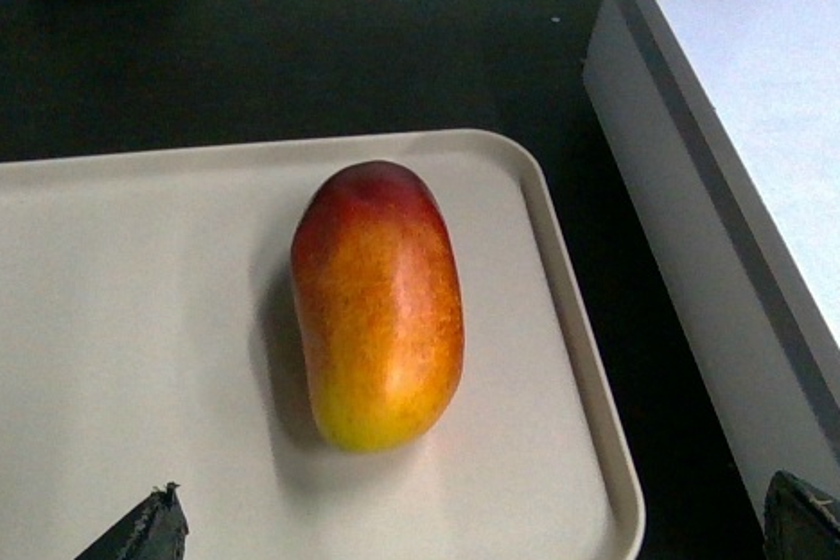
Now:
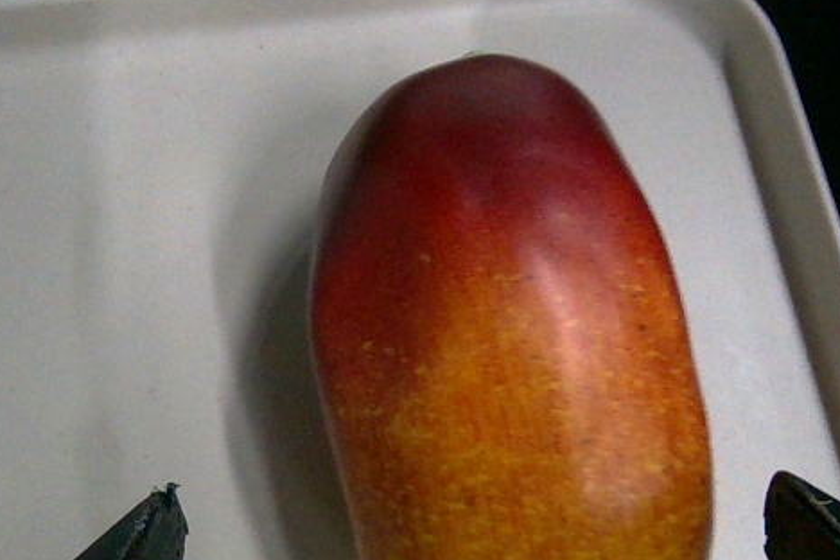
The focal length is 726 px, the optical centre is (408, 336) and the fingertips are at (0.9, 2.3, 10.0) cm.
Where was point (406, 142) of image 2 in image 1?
[333, 187]
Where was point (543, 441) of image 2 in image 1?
[374, 277]
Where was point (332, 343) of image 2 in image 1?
[298, 258]
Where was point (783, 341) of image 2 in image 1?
[544, 312]
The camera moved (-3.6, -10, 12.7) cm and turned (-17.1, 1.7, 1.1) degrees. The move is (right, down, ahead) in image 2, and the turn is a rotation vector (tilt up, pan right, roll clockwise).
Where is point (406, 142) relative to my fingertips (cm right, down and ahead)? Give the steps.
Match in image 1: (333, 187)
Lens distortion: small
With the camera's turn undone = (333, 187) rotated by (17.1, -1.7, -1.1) degrees = (295, -61)
Shift in y = -61 - 142 = -203 px
Pixels from centre = -61 - 336 = -397 px
Depth = (focal length · move down - pixels from centre · move ahead) / shift = (726 · (-10) - (-397) · 12.7) / (-203) = (-7260 - (-5041.9)) / (-203) = -2218.1 / (-203) = 10.9 cm
Right of the camera = (x - centre x) · depth / focal length = (406 - 408) · 10.9 / 726 = 0.0 cm
Down from the camera = (y - centre y) · depth / focal length = (142 - 336) · 10.9 / 726 = -2.9 cm
Offset = (right, down, depth) - fingertips = (0.0, -2.9, 10.9) - (0.9, 2.3, 10.0) = (-0.9, -5.2, 0.9) cm
If I closed now, would that point be between the fingertips? no
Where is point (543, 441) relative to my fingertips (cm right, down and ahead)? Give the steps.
Match in image 1: (374, 277)
Lens distortion: small
With the camera's turn undone = (374, 277) rotated by (17.1, -1.7, -1.1) degrees = (346, 47)
Shift in y = 47 - 441 = -394 px
Pixels from centre = 47 - 336 = -289 px
Depth = (focal length · move down - pixels from centre · move ahead) / shift = (726 · (-10) - (-289) · 12.7) / (-394) = (-7260 - (-3670.3)) / (-394) = -3589.7 / (-394) = 9.1 cm
Right of the camera = (x - centre x) · depth / focal length = (543 - 408) · 9.1 / 726 = 1.7 cm
Down from the camera = (y - centre y) · depth / focal length = (441 - 336) · 9.1 / 726 = 1.3 cm
Offset = (right, down, depth) - fingertips = (1.7, 1.3, 9.1) - (0.9, 2.3, 10.0) = (0.8, -1.0, -0.9) cm
If I closed now, would that point be between the fingertips? maybe
